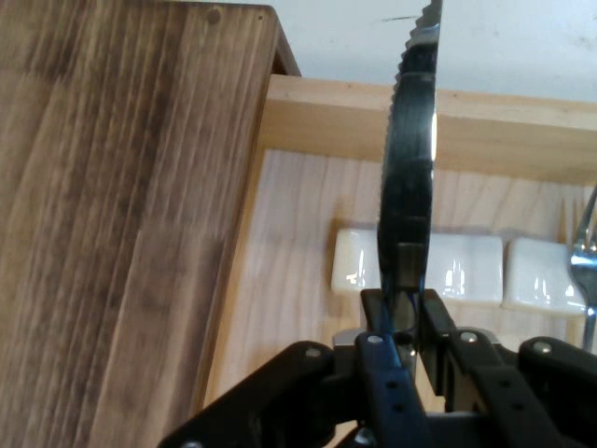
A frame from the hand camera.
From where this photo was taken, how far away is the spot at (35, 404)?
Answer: around 28.6 cm
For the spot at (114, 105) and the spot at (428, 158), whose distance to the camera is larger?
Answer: the spot at (114, 105)
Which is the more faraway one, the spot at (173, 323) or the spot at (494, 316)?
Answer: the spot at (494, 316)
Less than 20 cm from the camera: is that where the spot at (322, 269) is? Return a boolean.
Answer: false
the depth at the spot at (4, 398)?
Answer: around 29.0 cm
